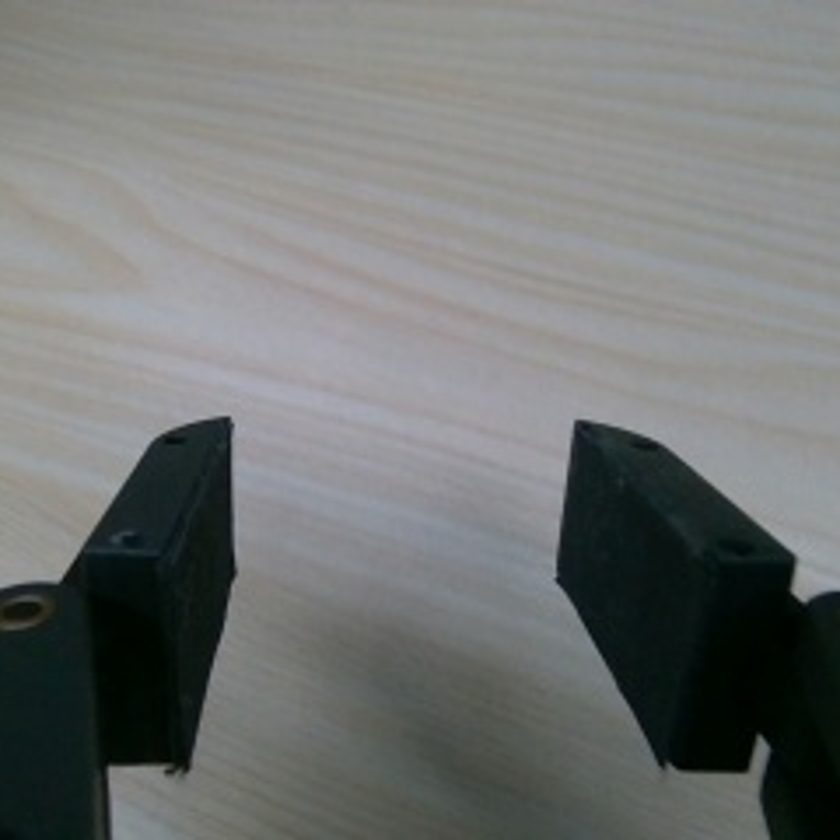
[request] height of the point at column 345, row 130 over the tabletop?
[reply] Around 0.000 m.
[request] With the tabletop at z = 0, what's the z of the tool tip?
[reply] Around 0.029 m.
